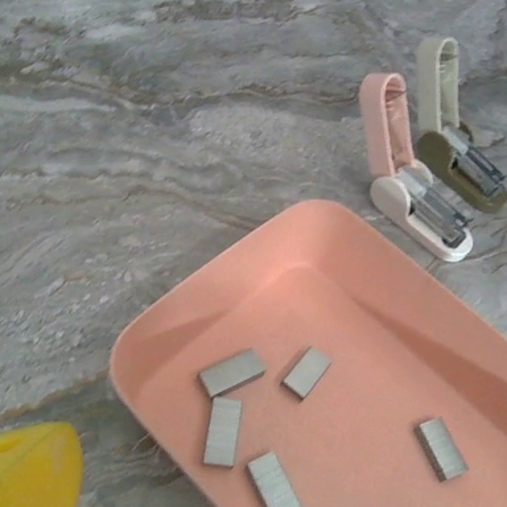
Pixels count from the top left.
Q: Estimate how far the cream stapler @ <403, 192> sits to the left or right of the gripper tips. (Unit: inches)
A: My estimate is 2.3 in right.
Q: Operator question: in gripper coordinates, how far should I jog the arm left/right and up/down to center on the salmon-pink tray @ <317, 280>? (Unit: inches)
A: Go 0.4 in right and 2.2 in down.
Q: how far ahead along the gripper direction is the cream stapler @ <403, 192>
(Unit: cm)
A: Roughly 20.9 cm.
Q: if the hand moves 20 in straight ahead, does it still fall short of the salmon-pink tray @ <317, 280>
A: no
